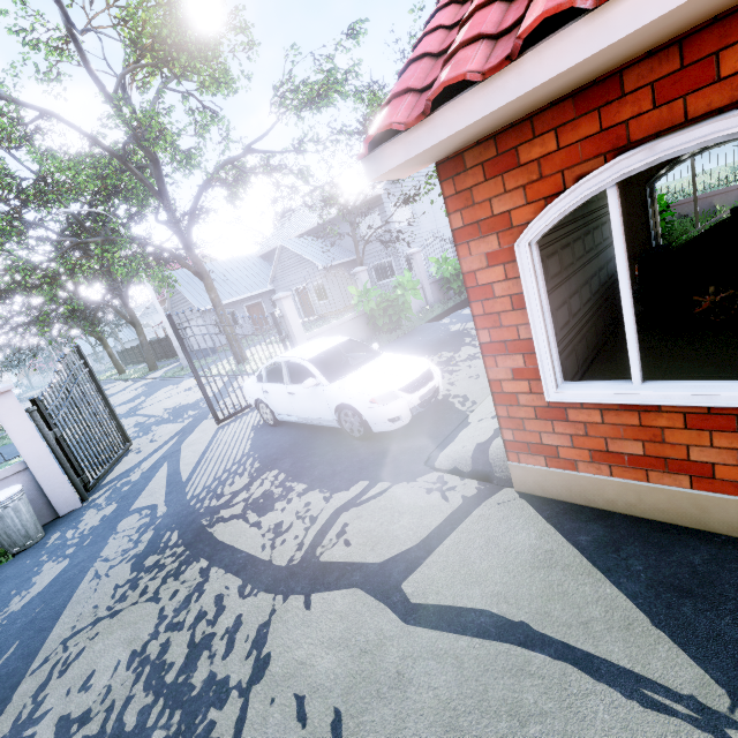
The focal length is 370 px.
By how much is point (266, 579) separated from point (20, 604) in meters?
3.55

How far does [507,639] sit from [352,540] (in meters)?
1.75

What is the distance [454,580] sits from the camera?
297 centimetres

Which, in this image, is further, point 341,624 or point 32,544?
point 32,544

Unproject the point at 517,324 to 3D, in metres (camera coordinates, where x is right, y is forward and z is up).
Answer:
(1.21, 3.02, 0.36)

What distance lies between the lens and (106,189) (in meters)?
25.0

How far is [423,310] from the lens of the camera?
46.1ft

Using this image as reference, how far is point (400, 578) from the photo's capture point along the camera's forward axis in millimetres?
3162

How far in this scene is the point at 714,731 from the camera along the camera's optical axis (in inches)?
69.2

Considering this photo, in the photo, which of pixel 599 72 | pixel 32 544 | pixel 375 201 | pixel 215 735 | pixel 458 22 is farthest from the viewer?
pixel 375 201

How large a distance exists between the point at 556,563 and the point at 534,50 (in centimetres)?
331

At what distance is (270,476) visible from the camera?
5.73 m

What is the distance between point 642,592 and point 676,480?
0.83 metres

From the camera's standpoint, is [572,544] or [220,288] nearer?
[572,544]

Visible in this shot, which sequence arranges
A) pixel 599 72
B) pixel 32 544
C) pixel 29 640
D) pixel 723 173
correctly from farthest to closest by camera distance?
pixel 723 173 → pixel 32 544 → pixel 29 640 → pixel 599 72

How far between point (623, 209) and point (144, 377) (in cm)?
2999

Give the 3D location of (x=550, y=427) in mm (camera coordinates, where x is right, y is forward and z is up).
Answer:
(1572, 3193, -504)

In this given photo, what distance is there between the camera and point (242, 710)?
2535mm

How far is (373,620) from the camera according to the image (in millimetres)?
2865

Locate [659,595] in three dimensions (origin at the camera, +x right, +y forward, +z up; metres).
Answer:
(1.88, 2.40, -1.47)

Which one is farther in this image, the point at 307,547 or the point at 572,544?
the point at 307,547

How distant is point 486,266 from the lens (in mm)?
2998

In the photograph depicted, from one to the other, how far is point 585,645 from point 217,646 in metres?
2.80
